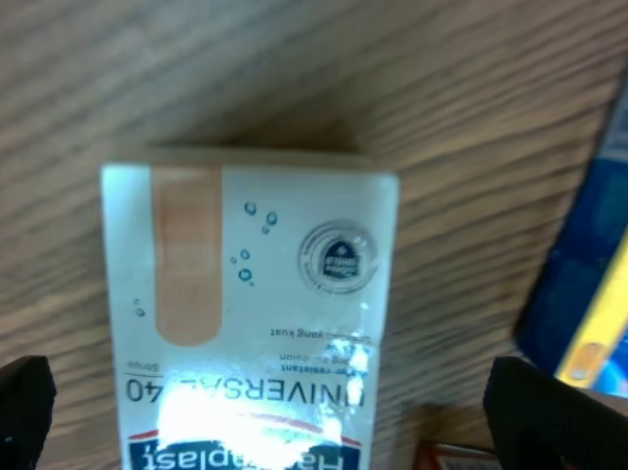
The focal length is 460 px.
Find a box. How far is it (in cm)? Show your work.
Pixel: (249, 236)
Edge pixels: (110, 310), (385, 310)
Size in the image = 385 - 110 = 275 px
True size: about 7.9 cm
Depth = focal length * true size / size in the image = 460 * 7.9 / 275 = 13.2 cm
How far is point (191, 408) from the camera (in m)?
0.139
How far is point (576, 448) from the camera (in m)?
0.067
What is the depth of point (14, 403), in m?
0.083
